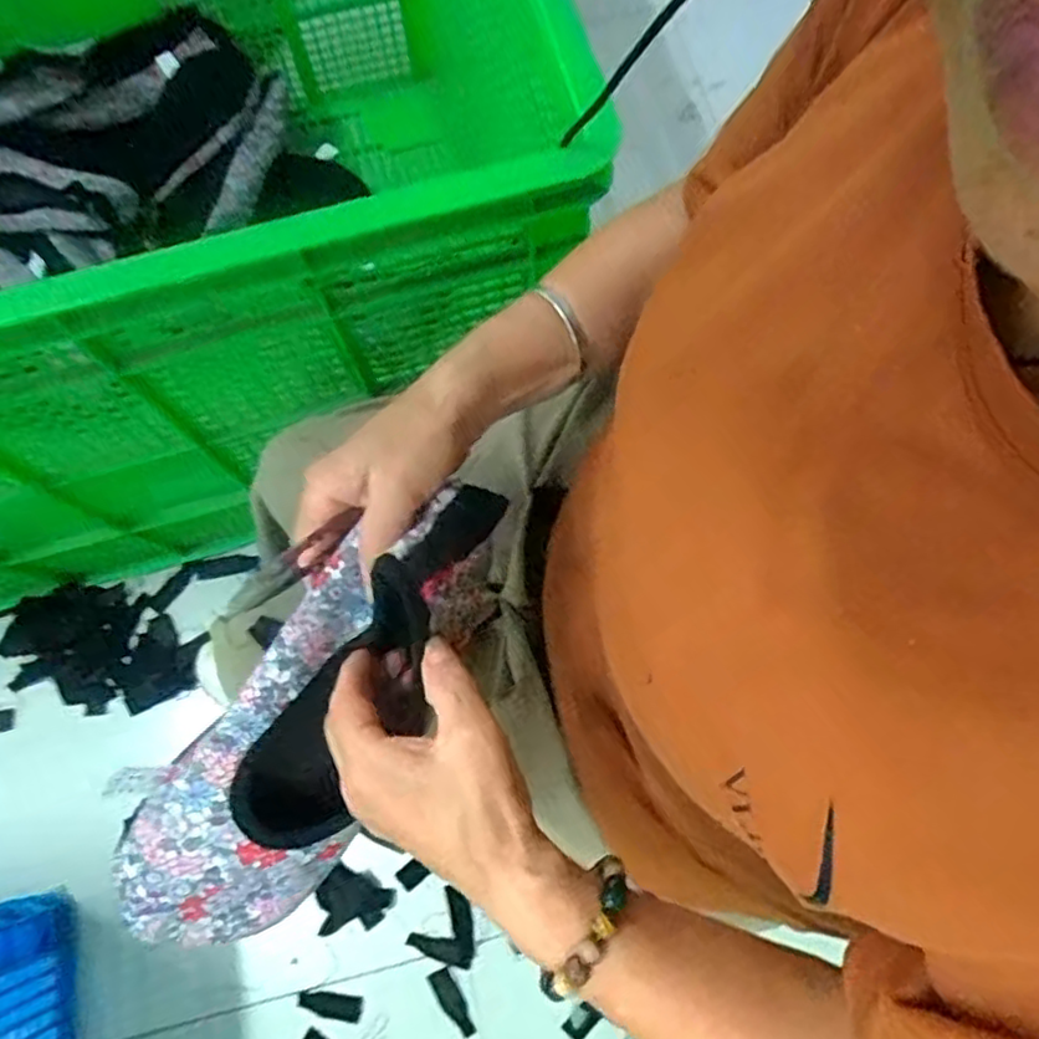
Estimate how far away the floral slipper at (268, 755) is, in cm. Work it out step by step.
Edges: (508, 504), (120, 912)
Real size parallel to the image plane ~ 27.8 cm
Size in the image = sqrt((508 - 120)**2 + (912 - 504)**2) = 563 px
Focal length ~ 780 px
Depth = focal length * real size / size in the image = 780 * 27.8 / 563 = 38.5 cm
